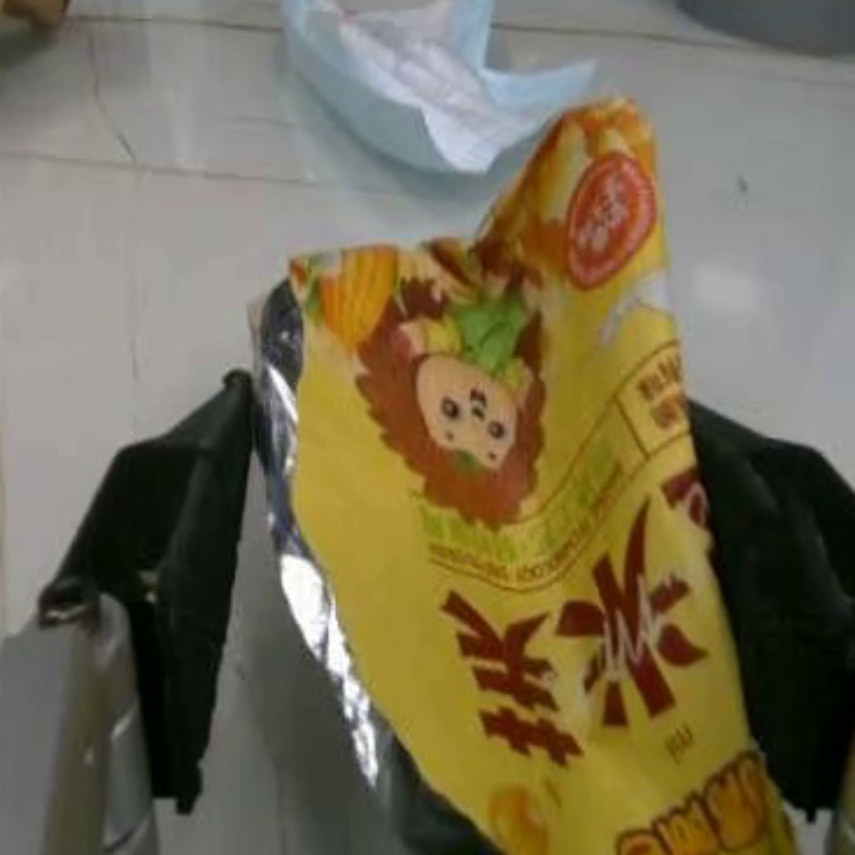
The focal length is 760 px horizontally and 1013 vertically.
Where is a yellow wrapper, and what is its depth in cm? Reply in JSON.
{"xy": [502, 502], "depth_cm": 10.5}
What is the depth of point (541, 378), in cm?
11.0
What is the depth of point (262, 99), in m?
0.272
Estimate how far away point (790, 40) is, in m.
0.320
